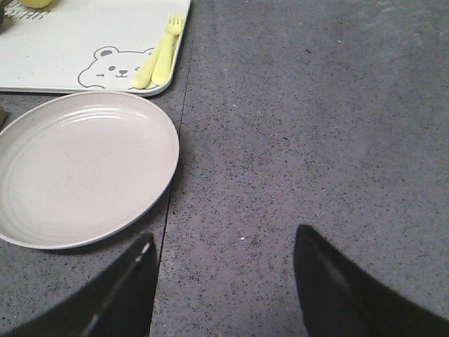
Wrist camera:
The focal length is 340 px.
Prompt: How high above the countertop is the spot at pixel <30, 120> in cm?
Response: It's 2.0 centimetres up.

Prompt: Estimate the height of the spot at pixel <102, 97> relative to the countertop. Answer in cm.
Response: It's 2.2 centimetres up.

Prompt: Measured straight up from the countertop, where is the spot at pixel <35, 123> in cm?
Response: It's 1.5 centimetres up.

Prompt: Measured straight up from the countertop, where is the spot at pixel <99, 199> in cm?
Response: Its height is 0.0 centimetres.

